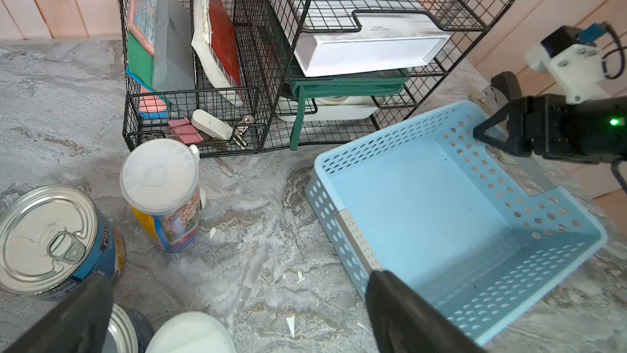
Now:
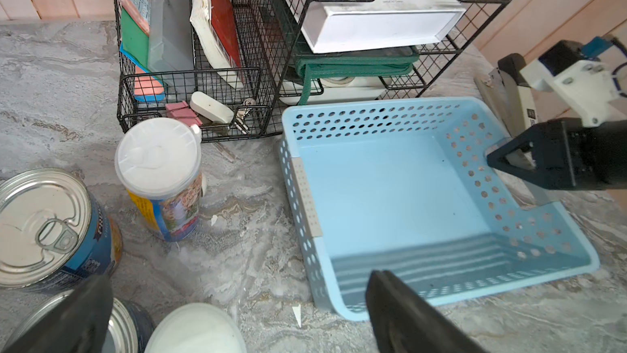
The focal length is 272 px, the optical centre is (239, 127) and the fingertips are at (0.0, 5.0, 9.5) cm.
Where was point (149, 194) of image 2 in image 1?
[151, 210]
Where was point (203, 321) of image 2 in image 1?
[198, 328]
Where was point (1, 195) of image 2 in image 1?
[17, 209]
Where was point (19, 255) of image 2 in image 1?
[32, 265]
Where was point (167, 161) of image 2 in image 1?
[167, 179]
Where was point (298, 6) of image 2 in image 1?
[290, 34]
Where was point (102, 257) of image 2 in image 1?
[107, 267]
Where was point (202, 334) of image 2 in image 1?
[196, 341]
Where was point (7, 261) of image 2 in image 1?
[21, 270]
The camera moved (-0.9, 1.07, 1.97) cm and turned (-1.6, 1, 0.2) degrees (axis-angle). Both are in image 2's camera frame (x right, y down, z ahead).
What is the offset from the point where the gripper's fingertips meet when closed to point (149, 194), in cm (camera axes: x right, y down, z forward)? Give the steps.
Match in image 1: (151, 210)
Lens distortion: small
Corrected for the turn = (151, 210) rotated by (1.6, -1, -0.2) degrees = (147, 203)
Parallax in y = 203 - 194 = 9 px, too small to triangulate
Depth by eye ≈ 20.1 cm
Right of the camera ≈ -6.6 cm
Down from the camera ≈ 4.6 cm
From the fingertips = (right, down, depth) - fingertips = (-6.6, 4.6, 20.1) - (0.0, 5.0, 9.5) = (-6.6, -0.4, 10.6) cm
Would closing now pinch that exact spot? no
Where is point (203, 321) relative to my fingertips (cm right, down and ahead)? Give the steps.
Match in image 1: (198, 328)
Lens distortion: small
Corrected for the turn = (198, 328) rotated by (1.6, -1, -0.2) degrees = (195, 317)
Parallax in x = 195 - 203 = -8 px, too small to triangulate
Depth by eye ≈ 17.6 cm
Right of the camera ≈ -2.3 cm
Down from the camera ≈ 11.7 cm
From the fingertips = (right, down, depth) - fingertips = (-2.3, 11.7, 17.6) - (0.0, 5.0, 9.5) = (-2.3, 6.7, 8.1) cm
Would closing now pinch that exact spot? no
